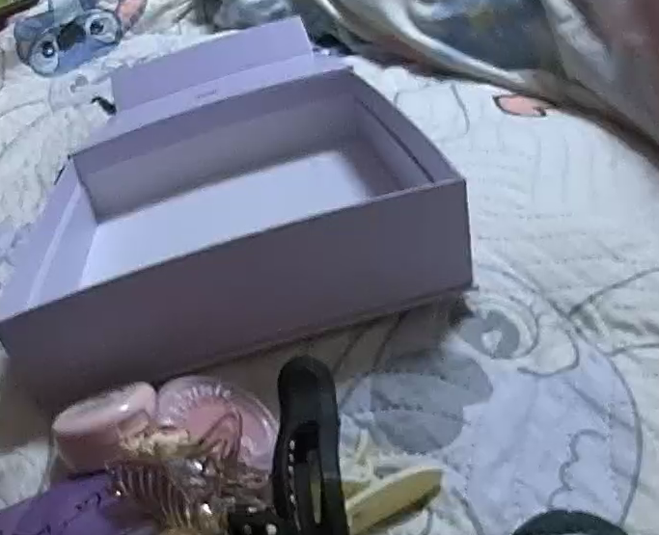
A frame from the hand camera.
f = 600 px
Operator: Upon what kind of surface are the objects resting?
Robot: The objects are resting on a pale quilted fabric printed with cartoon designs.
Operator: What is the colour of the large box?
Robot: Pale purple
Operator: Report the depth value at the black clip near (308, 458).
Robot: 185 mm
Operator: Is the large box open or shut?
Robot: Open
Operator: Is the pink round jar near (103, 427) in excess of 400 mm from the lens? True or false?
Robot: false
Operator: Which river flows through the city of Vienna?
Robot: The Danube flows through the city of Vienna.
